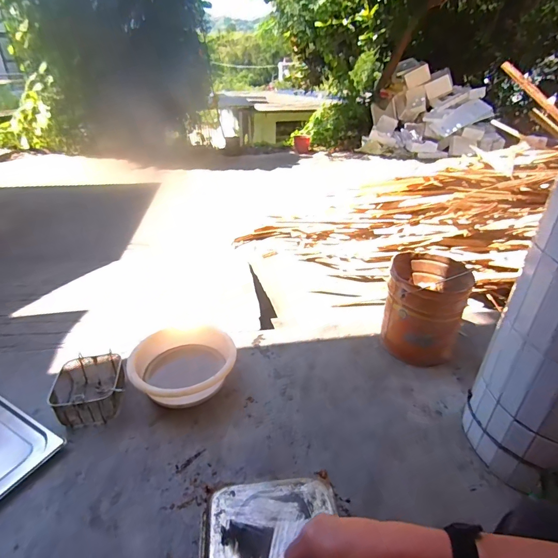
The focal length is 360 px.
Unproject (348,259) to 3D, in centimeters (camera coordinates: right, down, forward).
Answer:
(55.2, -15.4, 288.1)

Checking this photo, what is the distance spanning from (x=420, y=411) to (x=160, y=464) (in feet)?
2.752

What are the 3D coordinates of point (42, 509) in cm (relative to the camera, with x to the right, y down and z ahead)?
(-67.8, 65.9, 103.9)

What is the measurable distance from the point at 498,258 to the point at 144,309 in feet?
6.898

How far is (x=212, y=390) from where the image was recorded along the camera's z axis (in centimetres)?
119.1

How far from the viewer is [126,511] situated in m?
0.998

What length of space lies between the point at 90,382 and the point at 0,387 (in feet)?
1.253

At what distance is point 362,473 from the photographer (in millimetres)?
1035

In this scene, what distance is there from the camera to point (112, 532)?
37.45 inches

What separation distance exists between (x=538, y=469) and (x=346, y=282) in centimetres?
191.8

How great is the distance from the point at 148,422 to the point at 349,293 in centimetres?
177.1

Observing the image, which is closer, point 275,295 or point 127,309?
point 127,309

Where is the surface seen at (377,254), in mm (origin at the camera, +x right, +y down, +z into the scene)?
(764, -191, 2818)

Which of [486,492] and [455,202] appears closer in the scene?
[486,492]

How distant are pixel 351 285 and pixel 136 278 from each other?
5.245 feet

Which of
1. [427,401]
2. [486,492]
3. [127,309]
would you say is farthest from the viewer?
[127,309]

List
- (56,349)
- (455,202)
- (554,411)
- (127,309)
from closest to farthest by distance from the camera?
1. (554,411)
2. (56,349)
3. (127,309)
4. (455,202)

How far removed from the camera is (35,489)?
1095 millimetres

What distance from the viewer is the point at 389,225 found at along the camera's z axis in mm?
2780

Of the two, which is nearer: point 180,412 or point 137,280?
point 180,412

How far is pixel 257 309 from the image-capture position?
6.067ft

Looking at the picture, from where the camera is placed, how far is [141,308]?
213.2cm

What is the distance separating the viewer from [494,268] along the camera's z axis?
2137 millimetres
